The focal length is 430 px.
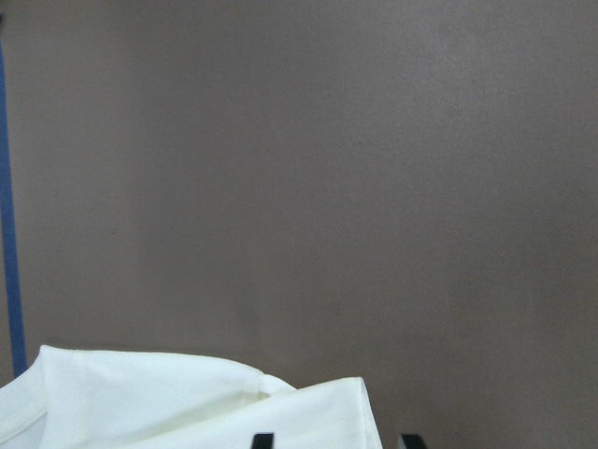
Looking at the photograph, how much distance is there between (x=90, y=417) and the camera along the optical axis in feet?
0.791

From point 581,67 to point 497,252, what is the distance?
0.098m

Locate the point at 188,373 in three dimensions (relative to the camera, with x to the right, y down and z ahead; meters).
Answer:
(-0.060, 0.081, 0.231)

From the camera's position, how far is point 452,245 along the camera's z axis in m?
0.211

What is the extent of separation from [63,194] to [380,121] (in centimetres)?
19.7

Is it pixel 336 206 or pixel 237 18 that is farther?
pixel 237 18

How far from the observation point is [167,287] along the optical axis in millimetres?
243

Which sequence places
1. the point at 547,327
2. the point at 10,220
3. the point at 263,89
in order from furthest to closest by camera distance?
the point at 10,220 → the point at 263,89 → the point at 547,327

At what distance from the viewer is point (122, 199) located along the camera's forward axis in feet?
0.844

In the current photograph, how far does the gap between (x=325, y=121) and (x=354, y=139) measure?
0.019 m

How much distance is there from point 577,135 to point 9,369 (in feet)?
1.113

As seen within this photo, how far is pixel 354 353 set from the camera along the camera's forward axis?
0.706 ft

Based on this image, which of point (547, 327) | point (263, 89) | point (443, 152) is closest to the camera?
point (547, 327)

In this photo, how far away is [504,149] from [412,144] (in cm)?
4.3

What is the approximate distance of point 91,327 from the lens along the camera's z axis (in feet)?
0.825

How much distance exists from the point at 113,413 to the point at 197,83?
0.193m

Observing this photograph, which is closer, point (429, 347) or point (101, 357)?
point (429, 347)

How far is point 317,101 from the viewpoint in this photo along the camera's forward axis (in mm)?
237

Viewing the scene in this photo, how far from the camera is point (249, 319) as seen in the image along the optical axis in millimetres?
230

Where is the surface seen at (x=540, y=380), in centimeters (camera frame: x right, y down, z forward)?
(10.8, 7.1, 19.4)

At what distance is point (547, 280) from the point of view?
19.9cm

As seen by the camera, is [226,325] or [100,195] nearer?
[226,325]

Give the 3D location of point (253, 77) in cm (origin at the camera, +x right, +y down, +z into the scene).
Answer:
(-2.7, -8.3, 24.7)
